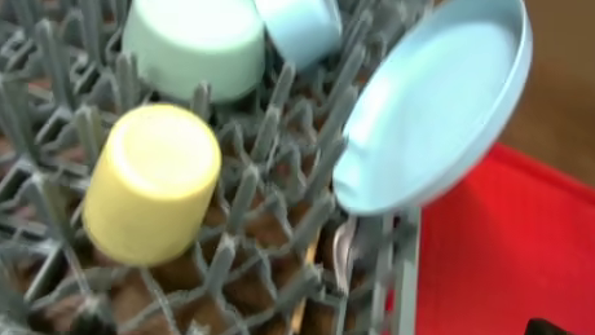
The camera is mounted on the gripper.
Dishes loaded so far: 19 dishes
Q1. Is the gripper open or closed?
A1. It isn't possible to tell, because the gripper's jaws can't be seen clearly in this photo.

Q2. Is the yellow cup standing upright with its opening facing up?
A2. No, the yellow cup is upside down, with its base facing up.

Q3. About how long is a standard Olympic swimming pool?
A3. 50 metres

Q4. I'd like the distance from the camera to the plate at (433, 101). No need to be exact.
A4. Its depth is about 32 cm.

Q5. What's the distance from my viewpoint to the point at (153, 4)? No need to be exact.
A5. That's 31 cm.

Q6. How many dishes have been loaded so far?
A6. 19 dishes

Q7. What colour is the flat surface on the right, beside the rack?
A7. The flat surface to the right of the rack is red.

